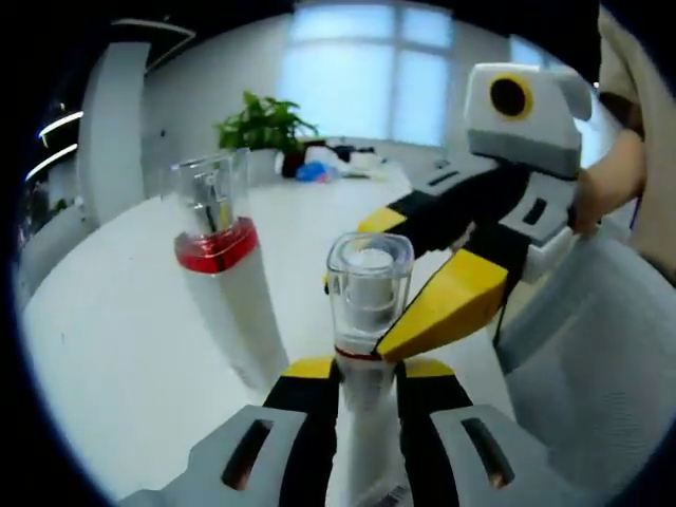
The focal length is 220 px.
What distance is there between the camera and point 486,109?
0.304 feet

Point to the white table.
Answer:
[116, 317]

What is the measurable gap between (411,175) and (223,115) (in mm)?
2110

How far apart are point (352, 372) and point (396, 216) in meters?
0.075

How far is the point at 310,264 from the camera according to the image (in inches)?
12.10

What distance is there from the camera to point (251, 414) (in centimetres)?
5.5

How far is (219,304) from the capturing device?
0.088 m

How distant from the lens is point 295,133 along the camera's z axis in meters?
0.774

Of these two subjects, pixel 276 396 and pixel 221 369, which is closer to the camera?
pixel 276 396

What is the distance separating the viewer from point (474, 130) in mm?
110

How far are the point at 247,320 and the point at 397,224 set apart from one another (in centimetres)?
8.7

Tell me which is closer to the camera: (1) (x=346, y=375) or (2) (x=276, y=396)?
(2) (x=276, y=396)

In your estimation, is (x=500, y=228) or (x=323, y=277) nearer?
(x=500, y=228)

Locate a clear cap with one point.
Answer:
(370,277)

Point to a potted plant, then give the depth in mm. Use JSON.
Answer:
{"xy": [264, 123], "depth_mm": 668}

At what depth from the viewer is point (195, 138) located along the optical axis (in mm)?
1733

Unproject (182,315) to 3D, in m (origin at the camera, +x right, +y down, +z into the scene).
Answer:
(-0.205, 0.064, 0.193)

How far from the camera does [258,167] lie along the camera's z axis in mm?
722

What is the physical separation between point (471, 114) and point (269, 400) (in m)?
0.181

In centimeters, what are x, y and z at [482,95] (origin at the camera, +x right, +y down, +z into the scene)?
(7.1, -9.6, 8.9)
